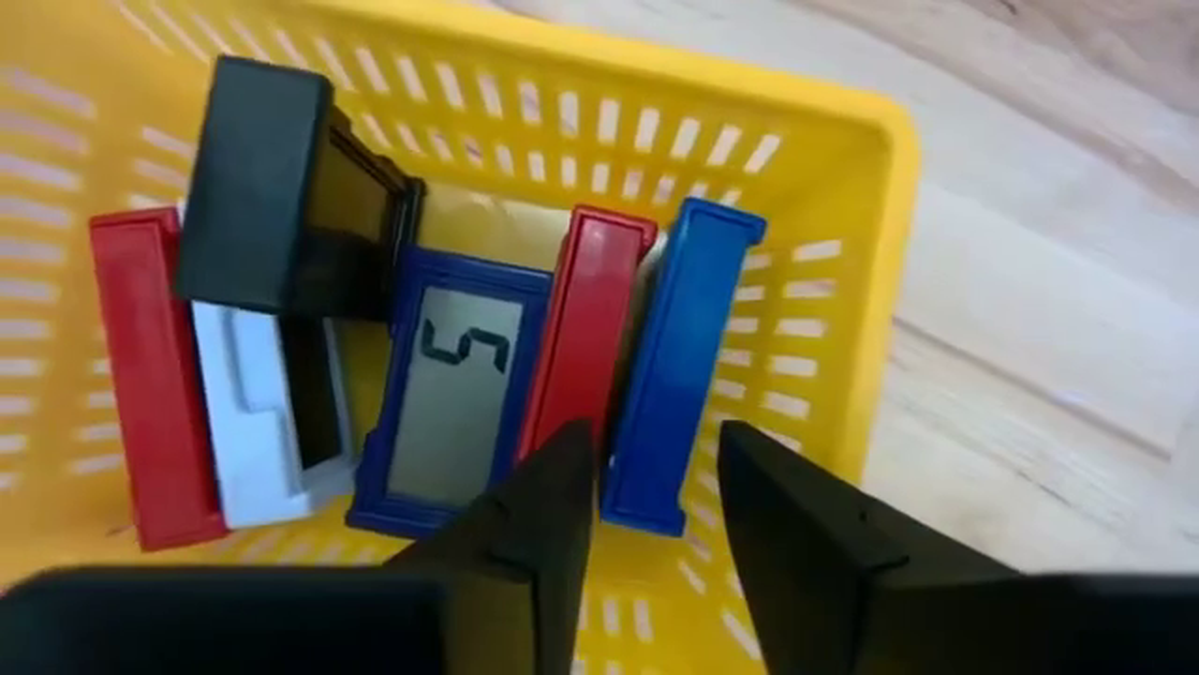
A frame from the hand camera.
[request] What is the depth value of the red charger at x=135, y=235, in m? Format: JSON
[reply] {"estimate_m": 0.107}
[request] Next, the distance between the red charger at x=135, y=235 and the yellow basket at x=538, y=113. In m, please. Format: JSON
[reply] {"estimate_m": 0.075}
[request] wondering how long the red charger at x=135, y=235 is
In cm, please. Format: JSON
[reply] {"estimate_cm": 6.0}
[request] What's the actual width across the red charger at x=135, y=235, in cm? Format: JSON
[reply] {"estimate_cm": 1.5}
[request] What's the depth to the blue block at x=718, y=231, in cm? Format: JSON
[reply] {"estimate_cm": 10.8}
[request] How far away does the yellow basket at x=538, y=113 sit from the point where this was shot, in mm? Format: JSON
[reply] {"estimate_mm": 106}
